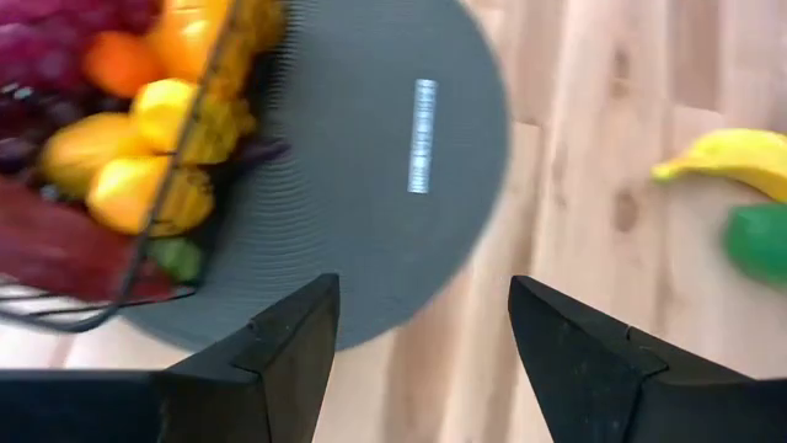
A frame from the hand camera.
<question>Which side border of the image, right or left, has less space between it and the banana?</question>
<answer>Right</answer>
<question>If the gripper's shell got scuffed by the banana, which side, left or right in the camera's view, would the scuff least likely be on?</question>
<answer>Left</answer>
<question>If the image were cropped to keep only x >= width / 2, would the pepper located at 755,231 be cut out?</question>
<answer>No</answer>
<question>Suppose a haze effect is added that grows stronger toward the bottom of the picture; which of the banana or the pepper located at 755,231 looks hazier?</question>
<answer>The pepper</answer>
